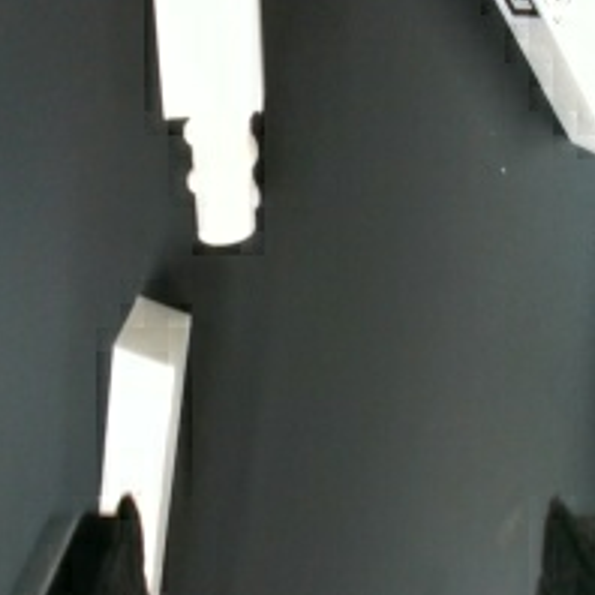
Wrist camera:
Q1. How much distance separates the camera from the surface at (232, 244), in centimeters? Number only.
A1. 19.1

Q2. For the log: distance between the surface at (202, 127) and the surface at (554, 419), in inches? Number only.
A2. 6.5

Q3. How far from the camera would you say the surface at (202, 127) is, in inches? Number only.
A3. 6.2

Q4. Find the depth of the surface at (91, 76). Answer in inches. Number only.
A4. 7.0

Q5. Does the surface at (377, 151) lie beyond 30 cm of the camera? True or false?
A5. false

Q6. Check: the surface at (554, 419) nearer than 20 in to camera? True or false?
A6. true

